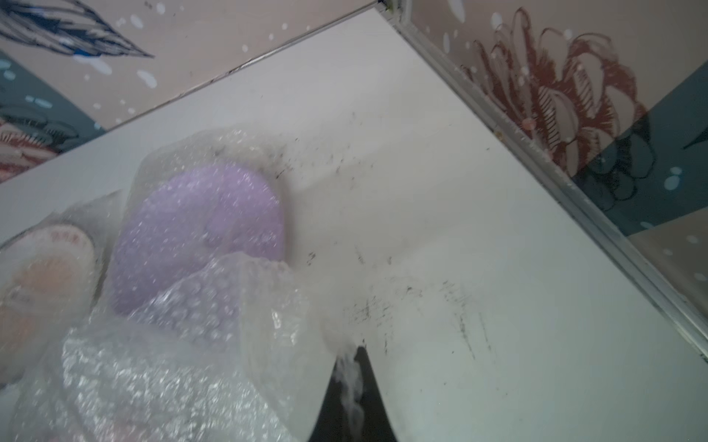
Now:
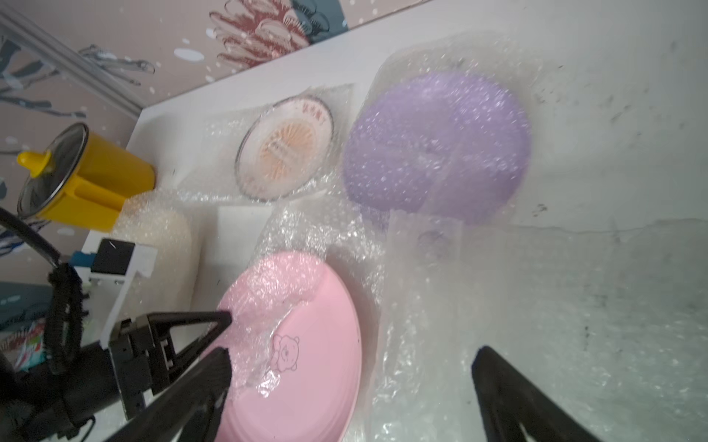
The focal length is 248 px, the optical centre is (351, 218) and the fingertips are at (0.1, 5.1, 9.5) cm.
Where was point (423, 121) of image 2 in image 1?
[192, 218]
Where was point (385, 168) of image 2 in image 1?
[158, 281]
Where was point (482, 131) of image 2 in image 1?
[246, 211]
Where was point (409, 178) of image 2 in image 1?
[187, 282]
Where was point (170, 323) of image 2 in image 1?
out of view
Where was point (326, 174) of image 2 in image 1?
[88, 314]
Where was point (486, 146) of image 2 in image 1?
[250, 224]
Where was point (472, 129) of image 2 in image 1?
[239, 211]
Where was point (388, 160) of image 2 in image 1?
[161, 270]
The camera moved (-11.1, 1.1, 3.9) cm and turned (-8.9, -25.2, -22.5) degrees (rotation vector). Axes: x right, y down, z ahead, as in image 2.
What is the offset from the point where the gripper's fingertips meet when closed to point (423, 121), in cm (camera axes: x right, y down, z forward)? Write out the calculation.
Match in image 1: (192, 218)
Lens distortion: small
Corrected for the turn = (192, 218) rotated by (8.9, 25.2, 22.5) degrees = (331, 148)
Shift in x = 331 - 423 = -92 px
Pixels from centre = 331 - 351 = -20 px
Depth = (focal length * move right - pixels from centre * move ahead) / shift = (248 * (-11.1) - (-20) * 3.9) / (-92) = (-2752.8 - (-78)) / (-92) = -2674.8 / (-92) = 29.1 cm
Right of the camera: about 8.4 cm
Down from the camera: about -10.6 cm
Offset = (right, down, depth) - fingertips = (8.4, -10.6, 29.1) - (0.1, 5.1, 9.5) = (8.3, -15.7, 19.6) cm
Between the fingers? no
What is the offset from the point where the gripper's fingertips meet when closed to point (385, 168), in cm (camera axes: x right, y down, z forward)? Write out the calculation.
Match in image 1: (158, 281)
Lens distortion: small
Corrected for the turn = (158, 281) rotated by (8.9, 25.2, 22.5) degrees = (294, 190)
Shift in x = 294 - 385 = -91 px
Pixels from centre = 294 - 351 = -57 px
Depth = (focal length * move right - pixels from centre * move ahead) / shift = (248 * (-11.1) - (-57) * 3.9) / (-91) = (-2752.8 - (-222.3)) / (-91) = -2530.5 / (-91) = 27.8 cm
Right of the camera: about 3.7 cm
Down from the camera: about -5.3 cm
Offset = (right, down, depth) - fingertips = (3.7, -5.3, 27.8) - (0.1, 5.1, 9.5) = (3.6, -10.4, 18.3) cm
Between the fingers? no
